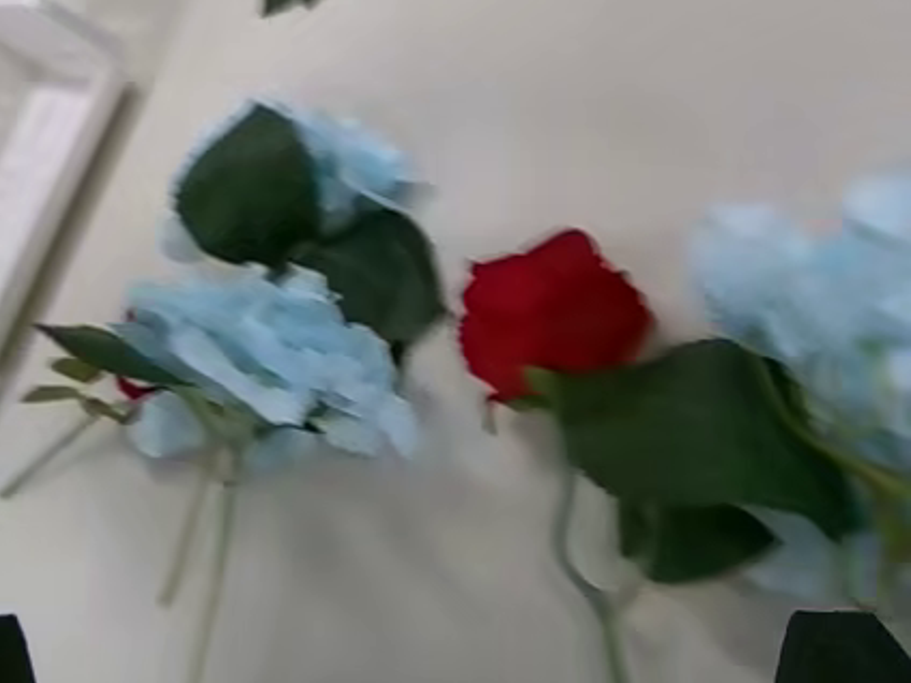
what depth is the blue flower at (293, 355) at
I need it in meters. roughly 0.382 m
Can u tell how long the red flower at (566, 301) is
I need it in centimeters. roughly 7.5 cm
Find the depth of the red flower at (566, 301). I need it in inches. roughly 13.2 in
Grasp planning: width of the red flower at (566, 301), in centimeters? roughly 5.1 cm
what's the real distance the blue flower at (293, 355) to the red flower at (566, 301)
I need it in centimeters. roughly 12.6 cm
